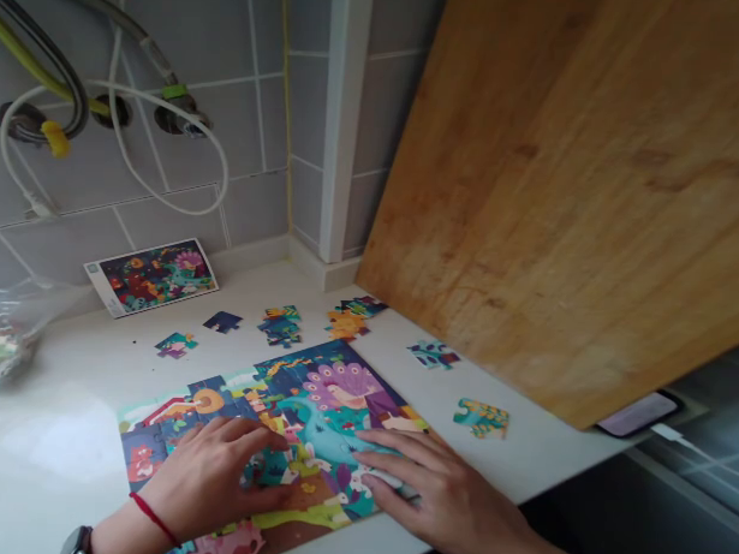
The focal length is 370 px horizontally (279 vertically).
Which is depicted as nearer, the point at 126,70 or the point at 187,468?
the point at 187,468

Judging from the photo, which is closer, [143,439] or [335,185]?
[143,439]

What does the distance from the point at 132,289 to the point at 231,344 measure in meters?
0.200

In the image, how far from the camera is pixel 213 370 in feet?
1.449

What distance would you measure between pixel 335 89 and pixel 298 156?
15.1cm

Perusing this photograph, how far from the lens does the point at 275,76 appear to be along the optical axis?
0.473m

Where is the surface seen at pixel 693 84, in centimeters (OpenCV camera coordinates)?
(18.3, -15.1, 31.1)

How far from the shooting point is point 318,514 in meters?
0.320

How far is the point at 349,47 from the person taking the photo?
377 mm

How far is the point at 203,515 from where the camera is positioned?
0.790ft

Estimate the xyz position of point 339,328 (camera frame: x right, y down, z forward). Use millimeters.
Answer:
(-45, 98, 541)

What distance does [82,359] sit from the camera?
422 millimetres

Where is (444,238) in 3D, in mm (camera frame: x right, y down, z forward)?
(77, -56, 483)

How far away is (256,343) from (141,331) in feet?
0.595

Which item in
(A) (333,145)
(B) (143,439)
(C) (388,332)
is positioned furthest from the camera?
(C) (388,332)

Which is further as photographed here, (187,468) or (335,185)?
(335,185)

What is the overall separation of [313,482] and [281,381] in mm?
145

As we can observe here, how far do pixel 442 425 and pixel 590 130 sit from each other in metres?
0.368

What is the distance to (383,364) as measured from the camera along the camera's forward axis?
1.611 ft

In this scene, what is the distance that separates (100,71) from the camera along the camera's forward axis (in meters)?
0.351

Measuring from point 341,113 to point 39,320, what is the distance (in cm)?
53.1

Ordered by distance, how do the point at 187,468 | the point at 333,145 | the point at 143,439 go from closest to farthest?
the point at 187,468 → the point at 143,439 → the point at 333,145

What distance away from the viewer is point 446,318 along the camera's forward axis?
1.726ft
